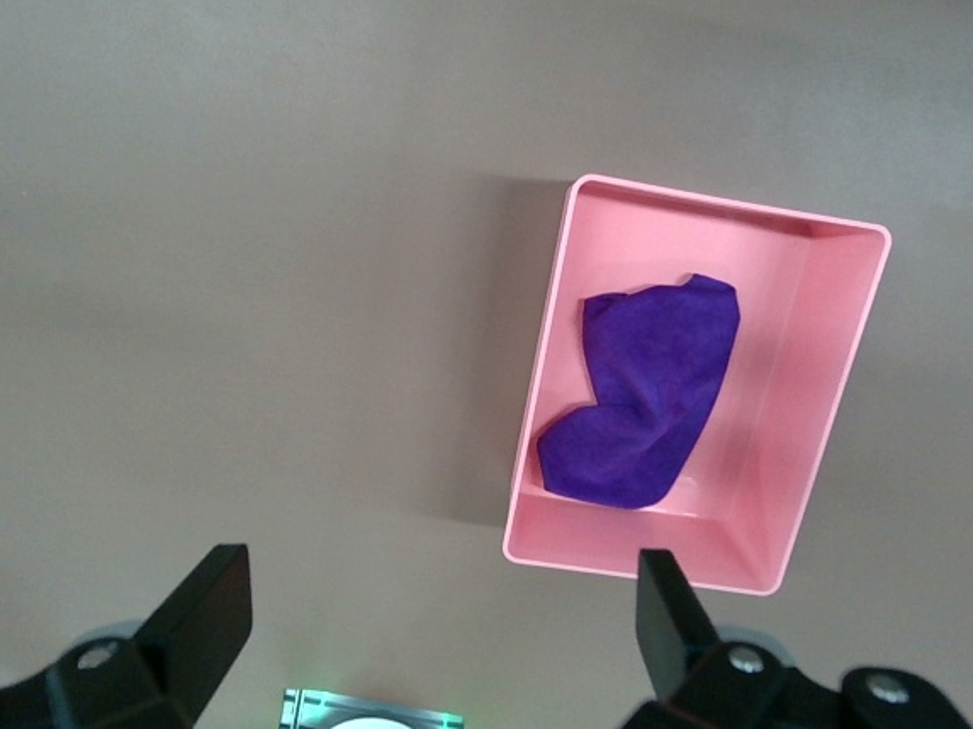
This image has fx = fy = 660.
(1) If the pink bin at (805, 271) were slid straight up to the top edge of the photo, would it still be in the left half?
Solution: No
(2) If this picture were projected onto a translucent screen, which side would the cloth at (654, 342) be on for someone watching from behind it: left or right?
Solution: Left
